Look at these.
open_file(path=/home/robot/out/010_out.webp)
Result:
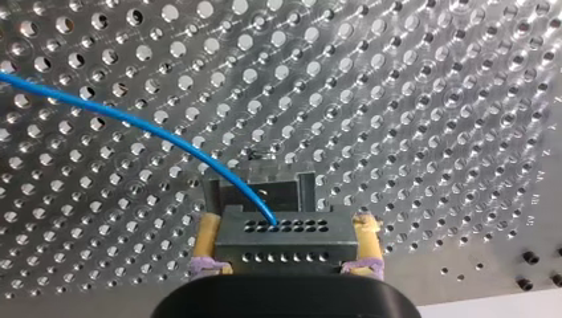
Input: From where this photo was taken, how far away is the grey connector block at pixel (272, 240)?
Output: 11.1 cm
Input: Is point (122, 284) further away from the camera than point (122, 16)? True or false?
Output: true
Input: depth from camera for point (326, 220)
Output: 11.9 cm
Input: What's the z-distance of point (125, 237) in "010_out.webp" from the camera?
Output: 29.5 cm
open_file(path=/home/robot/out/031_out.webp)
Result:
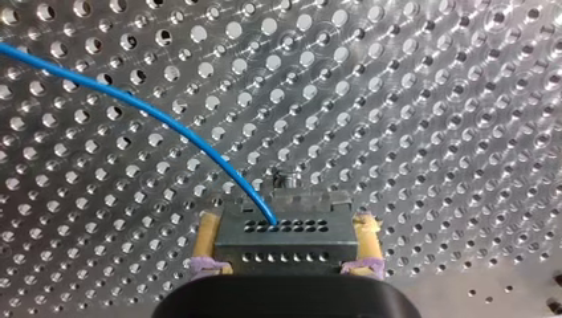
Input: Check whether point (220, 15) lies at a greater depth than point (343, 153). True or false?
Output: false
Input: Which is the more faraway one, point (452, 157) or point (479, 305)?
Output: point (479, 305)
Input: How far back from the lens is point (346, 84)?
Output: 24.1 cm
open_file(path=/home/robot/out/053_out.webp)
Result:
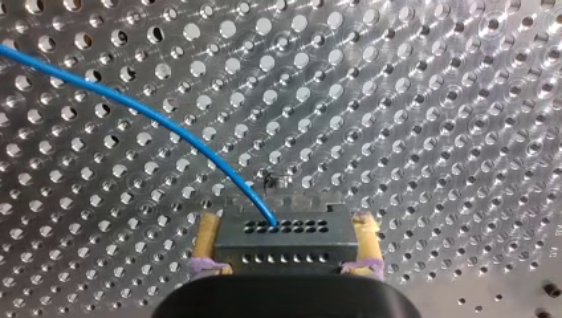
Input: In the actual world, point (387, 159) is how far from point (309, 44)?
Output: 9.0 cm
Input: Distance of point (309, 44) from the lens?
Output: 22.5 cm
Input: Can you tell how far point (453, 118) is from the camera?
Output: 24.8 cm
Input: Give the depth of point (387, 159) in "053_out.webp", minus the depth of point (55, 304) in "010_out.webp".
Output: -5.9 cm
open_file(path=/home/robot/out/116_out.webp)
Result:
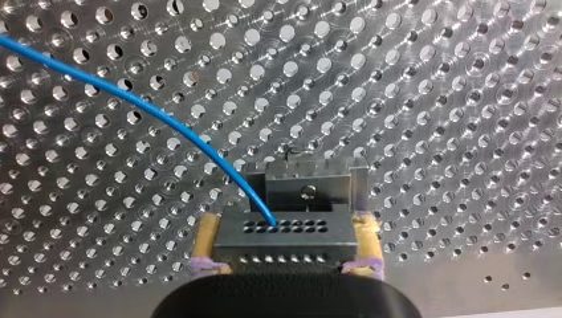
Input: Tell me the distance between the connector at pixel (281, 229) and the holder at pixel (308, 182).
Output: 1.8 cm
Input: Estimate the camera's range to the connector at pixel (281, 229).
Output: 11.4 cm
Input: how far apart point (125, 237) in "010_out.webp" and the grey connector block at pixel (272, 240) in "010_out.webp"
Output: 21.8 cm
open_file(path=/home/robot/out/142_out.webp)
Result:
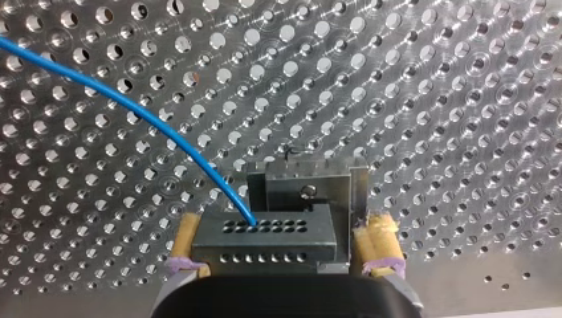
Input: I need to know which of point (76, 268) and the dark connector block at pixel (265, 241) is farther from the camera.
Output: point (76, 268)
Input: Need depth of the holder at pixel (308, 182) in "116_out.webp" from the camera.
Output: 12.3 cm
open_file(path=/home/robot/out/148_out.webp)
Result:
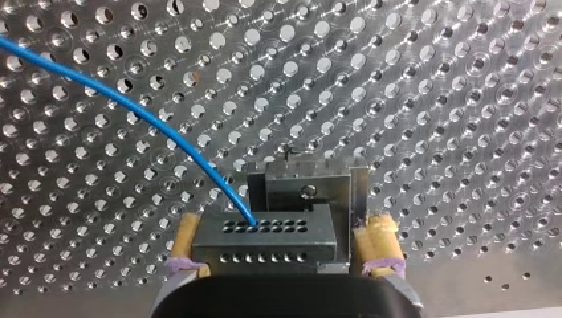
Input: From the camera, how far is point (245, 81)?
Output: 23.7 cm
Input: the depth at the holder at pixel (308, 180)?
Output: 12.3 cm
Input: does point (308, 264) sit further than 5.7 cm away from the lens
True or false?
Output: true
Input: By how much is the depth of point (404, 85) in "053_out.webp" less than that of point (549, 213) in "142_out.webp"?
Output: 4.0 cm
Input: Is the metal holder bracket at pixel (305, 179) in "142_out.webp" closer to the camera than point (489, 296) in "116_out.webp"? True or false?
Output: true
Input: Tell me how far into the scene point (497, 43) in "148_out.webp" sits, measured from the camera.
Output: 22.8 cm
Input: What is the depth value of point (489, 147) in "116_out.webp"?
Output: 25.8 cm
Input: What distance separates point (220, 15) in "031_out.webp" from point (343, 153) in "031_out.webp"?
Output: 11.2 cm
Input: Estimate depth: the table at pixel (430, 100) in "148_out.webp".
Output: 24.3 cm
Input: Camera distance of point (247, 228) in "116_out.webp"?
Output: 11.7 cm
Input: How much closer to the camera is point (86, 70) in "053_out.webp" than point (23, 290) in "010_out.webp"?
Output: 8.3 cm
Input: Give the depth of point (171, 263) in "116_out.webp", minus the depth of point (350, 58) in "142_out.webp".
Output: 6.7 cm
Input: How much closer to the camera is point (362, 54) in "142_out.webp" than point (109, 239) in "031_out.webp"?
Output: 5.3 cm
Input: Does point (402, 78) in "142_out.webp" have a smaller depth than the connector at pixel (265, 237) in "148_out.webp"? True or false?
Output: false
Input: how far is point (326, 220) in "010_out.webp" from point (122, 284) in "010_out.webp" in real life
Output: 24.9 cm
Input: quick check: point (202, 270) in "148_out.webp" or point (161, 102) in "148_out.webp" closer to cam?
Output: point (202, 270) in "148_out.webp"
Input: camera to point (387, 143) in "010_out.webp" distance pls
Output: 27.1 cm
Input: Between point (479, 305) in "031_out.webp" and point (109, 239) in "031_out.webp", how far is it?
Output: 29.0 cm
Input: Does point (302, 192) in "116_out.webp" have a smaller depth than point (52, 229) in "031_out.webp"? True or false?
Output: true
